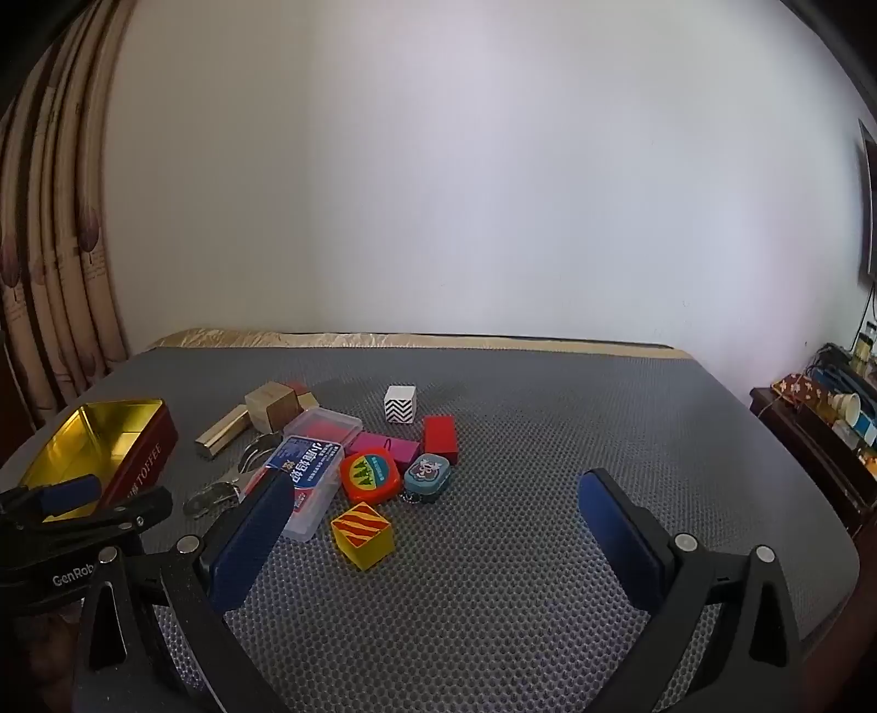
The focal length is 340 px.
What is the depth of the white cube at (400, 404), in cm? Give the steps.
Physical size ≈ 4.3 cm
Opposite edges: (400, 385), (400, 423)
Size in pixels = 423 - 385 = 38 px
Depth = focal length × physical size / size in pixels = 340 × 4.3 / 38 = 38.5 cm
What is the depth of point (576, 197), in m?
0.483
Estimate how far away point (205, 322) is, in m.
0.632
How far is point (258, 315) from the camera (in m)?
0.624
